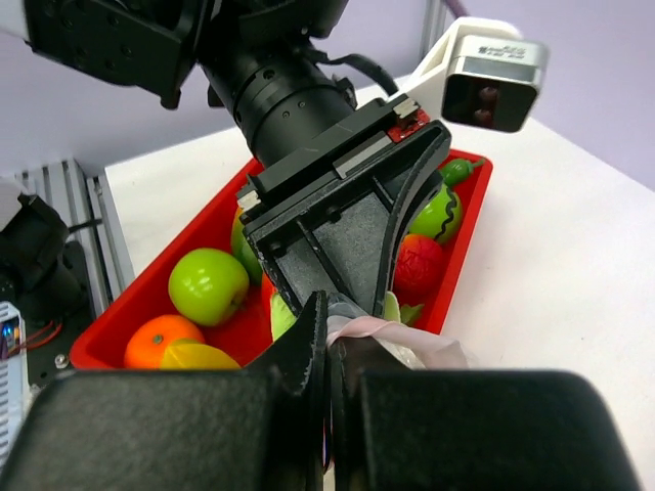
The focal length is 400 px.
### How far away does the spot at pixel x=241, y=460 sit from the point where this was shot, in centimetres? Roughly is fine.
3 centimetres.

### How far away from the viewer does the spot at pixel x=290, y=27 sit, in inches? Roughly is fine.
8 inches.

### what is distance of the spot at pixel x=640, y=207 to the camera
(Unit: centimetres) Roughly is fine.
56 centimetres.

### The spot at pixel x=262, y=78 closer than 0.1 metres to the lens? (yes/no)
No.

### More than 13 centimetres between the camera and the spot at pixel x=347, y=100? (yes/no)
Yes.

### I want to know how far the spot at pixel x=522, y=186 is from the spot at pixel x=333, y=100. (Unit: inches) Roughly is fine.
19 inches.

